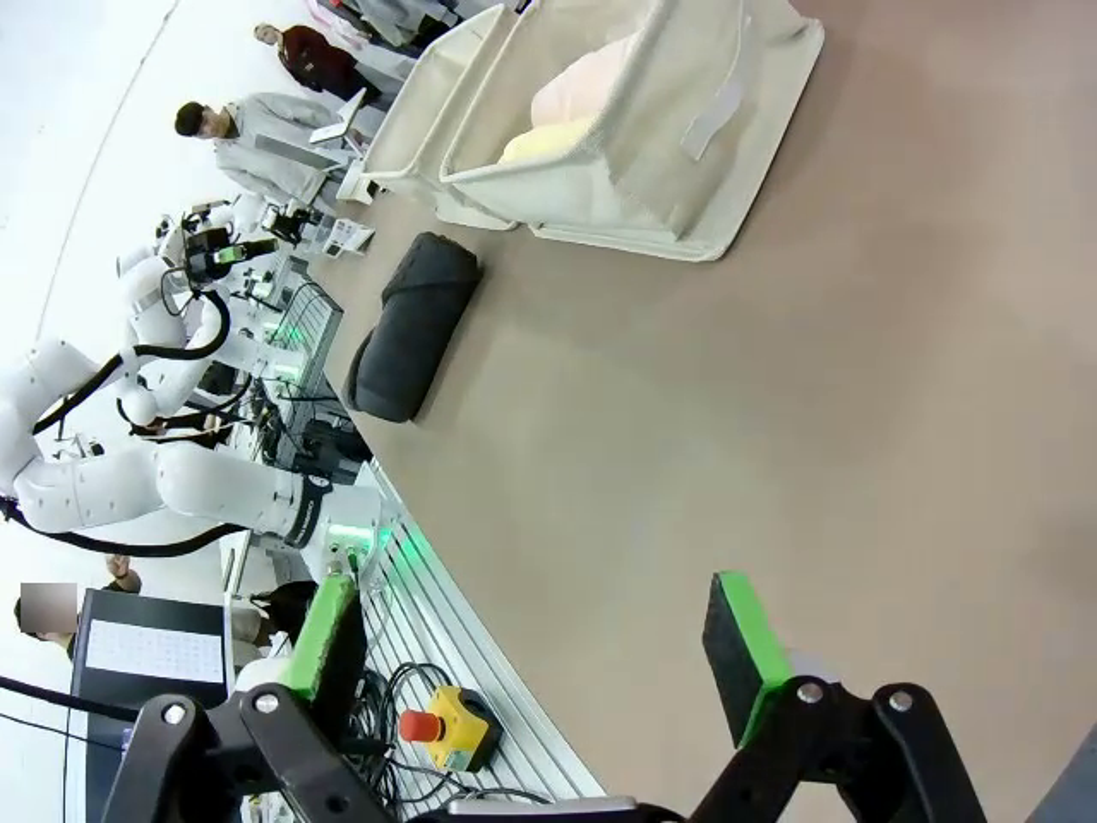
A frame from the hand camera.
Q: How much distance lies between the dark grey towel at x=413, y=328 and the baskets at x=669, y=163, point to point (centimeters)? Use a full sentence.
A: A string stretched from the dark grey towel to the baskets would measure 37.4 cm.
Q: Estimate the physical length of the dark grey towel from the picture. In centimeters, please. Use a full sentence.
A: The longest measurement of the dark grey towel is around 21.1 cm.
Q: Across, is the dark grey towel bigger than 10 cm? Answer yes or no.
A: no
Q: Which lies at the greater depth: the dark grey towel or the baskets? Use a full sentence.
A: Of the dark grey towel and the baskets, the more remote from the camera is the dark grey towel.
